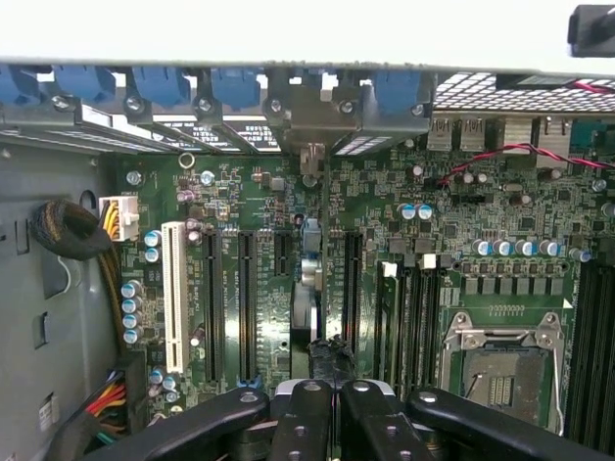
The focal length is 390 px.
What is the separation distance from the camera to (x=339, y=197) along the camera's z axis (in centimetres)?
22.3

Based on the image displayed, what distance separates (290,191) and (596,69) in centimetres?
16.3

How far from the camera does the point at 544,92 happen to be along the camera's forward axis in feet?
0.486

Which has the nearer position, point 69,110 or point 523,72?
point 523,72

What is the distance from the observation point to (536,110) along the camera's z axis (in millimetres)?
185

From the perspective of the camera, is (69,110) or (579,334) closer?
(69,110)

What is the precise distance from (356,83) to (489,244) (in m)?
0.156

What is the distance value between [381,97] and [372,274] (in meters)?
0.140

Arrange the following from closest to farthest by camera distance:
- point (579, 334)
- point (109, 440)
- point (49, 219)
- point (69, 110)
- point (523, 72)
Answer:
point (523, 72) → point (69, 110) → point (49, 219) → point (109, 440) → point (579, 334)

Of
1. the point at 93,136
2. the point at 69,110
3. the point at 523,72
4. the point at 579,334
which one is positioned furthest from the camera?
the point at 579,334

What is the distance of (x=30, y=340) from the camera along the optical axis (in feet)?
0.533

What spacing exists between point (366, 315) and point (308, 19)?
0.607ft

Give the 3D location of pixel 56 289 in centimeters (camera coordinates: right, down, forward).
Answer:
(-11.7, 2.7, 17.8)

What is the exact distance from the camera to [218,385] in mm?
234

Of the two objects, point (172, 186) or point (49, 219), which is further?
point (172, 186)

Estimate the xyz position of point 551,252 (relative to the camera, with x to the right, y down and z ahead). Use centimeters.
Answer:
(14.5, 1.3, 22.5)

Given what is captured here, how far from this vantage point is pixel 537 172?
0.224 m

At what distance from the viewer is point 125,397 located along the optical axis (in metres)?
0.211

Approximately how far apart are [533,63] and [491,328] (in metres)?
0.197

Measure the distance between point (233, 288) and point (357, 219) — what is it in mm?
83

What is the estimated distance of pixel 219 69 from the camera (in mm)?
97

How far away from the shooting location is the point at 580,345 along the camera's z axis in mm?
235

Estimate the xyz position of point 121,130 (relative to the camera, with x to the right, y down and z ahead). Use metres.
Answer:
(-0.068, -0.037, 0.141)
